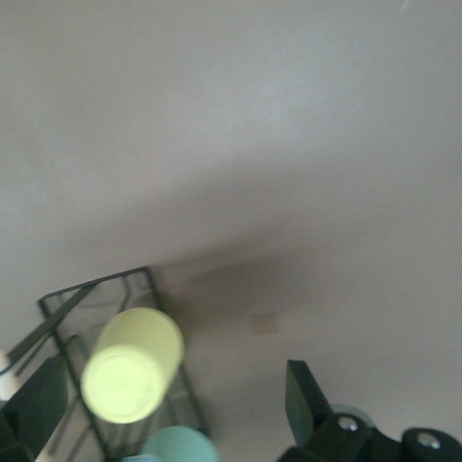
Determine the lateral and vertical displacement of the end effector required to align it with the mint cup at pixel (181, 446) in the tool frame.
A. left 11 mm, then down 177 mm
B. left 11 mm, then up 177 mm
A
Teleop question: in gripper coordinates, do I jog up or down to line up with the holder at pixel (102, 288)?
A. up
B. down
B
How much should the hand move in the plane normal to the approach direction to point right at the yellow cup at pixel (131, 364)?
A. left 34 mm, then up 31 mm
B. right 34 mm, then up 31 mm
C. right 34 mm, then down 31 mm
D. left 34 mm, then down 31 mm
D
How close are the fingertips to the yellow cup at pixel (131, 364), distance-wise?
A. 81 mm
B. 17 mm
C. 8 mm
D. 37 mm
A
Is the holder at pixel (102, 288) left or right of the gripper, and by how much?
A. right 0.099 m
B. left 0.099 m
B
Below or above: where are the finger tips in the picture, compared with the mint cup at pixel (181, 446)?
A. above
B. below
A
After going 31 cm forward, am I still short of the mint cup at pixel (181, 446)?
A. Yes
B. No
B
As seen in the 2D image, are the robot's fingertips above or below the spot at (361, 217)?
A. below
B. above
A
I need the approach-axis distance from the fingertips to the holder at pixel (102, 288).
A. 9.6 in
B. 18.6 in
A
